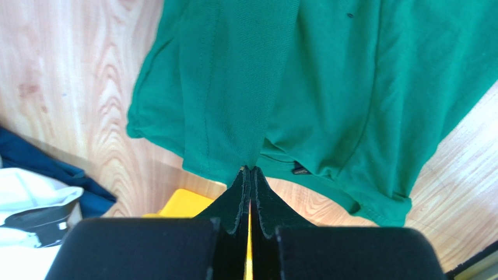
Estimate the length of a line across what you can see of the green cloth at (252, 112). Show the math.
True size ≈ 26.2 cm
Opposite edges: (128, 112), (467, 112)
Size in the image = 467 − 128 = 339 px
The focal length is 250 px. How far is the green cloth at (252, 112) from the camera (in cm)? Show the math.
Distance from the camera = focal length × true size ÷ size in the image = 250 × 26.2 ÷ 339 = 19.3 cm
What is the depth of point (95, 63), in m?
0.207
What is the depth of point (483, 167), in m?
0.201
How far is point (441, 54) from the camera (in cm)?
15.4
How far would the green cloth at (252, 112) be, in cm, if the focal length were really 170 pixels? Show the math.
Distance from the camera = focal length × true size ÷ size in the image = 170 × 26.2 ÷ 339 = 13.1 cm
